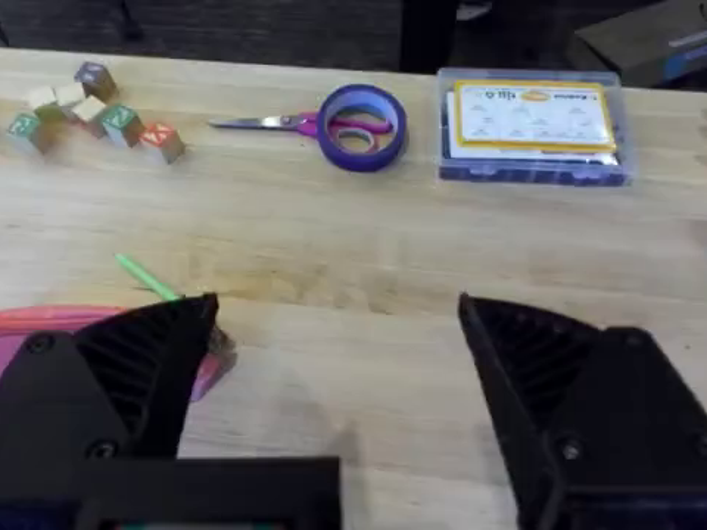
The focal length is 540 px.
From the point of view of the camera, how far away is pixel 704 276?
52.4cm

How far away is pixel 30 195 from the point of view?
57.4 centimetres

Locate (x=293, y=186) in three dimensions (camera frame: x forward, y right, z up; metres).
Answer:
(0.576, -0.064, 0.085)

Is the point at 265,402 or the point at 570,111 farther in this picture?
the point at 570,111

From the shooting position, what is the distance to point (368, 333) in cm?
49.8

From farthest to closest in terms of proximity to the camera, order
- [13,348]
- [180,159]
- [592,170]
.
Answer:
[180,159], [592,170], [13,348]

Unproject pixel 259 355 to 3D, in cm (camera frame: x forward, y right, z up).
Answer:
(48.9, -8.5, -8.2)

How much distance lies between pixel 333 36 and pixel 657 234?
1618 millimetres

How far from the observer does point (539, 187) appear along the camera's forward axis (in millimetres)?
573

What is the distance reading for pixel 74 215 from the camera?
0.561 meters

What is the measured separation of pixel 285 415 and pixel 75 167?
370 mm

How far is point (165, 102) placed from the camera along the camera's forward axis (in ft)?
2.082

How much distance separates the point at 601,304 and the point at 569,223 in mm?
90

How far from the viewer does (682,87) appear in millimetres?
1739

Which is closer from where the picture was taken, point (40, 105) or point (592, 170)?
point (592, 170)

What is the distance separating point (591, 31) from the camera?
1.724 meters

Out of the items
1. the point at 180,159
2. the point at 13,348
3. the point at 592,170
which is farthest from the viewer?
the point at 180,159

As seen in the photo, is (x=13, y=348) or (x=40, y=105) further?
(x=40, y=105)

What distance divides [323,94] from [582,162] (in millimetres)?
297

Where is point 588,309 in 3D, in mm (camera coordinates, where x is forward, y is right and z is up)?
(508, 217, -41)

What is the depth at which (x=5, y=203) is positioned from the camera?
0.568m

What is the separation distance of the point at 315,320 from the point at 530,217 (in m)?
0.244

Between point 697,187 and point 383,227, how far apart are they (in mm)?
329
